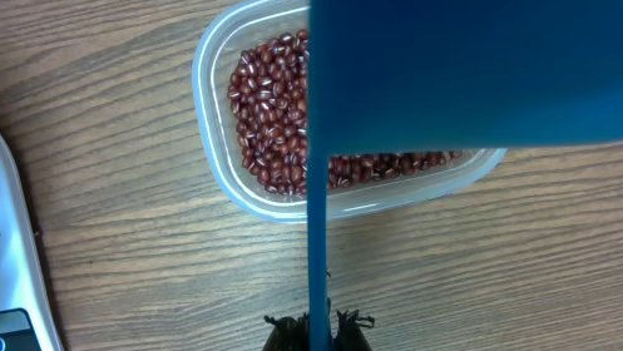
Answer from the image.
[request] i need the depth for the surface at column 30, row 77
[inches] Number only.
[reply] 11
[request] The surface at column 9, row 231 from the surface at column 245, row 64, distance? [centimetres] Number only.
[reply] 19
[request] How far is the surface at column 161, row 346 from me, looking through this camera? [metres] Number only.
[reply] 0.29
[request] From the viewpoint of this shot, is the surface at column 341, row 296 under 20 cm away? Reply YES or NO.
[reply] NO
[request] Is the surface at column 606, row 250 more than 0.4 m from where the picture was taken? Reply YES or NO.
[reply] NO
